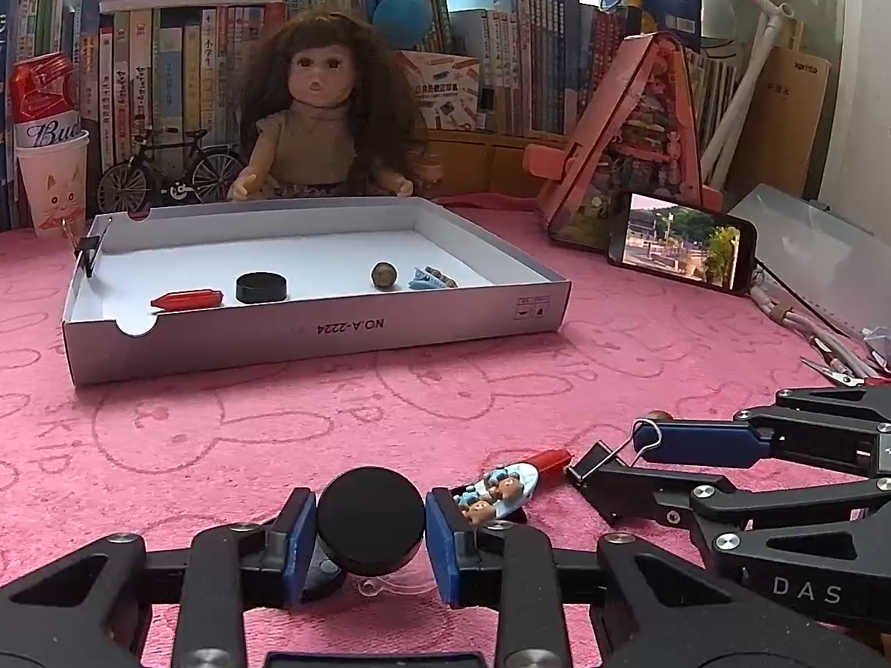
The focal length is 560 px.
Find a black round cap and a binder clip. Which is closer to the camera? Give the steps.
Black round cap: at (371, 521), depth ≈ 14.9 cm
Binder clip: at (89, 254), depth ≈ 33.9 cm
Comparison: 14.9 < 33.9
Answer: black round cap
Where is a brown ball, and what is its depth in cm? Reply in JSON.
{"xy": [384, 275], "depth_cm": 39.5}
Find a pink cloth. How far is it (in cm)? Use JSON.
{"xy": [5, 435], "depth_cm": 21.5}
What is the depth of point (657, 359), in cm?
33.9
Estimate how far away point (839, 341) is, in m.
0.376
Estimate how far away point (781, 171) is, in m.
0.652
